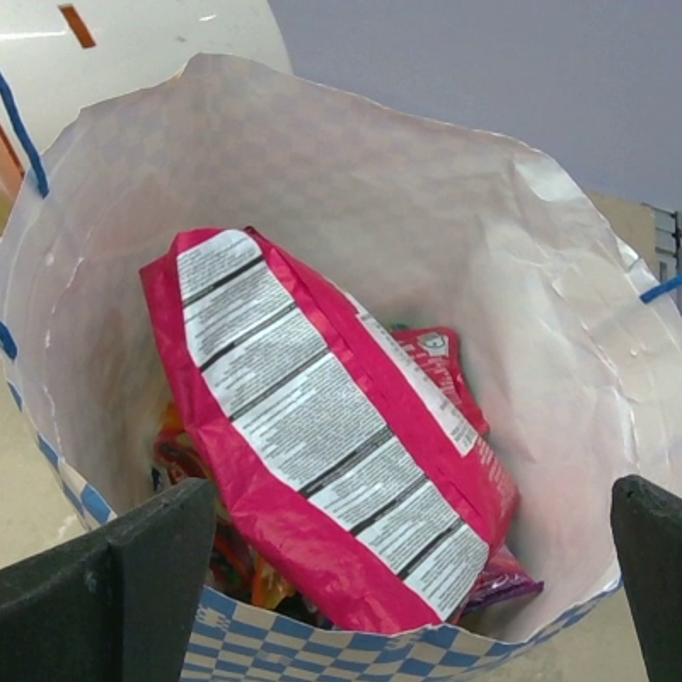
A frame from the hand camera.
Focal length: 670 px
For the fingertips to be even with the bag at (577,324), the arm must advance 18 cm.
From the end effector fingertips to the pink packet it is 17 cm.
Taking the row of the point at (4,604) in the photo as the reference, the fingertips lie above it.
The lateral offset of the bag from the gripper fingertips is 9 cm to the right.
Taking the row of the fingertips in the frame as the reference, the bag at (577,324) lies above it.
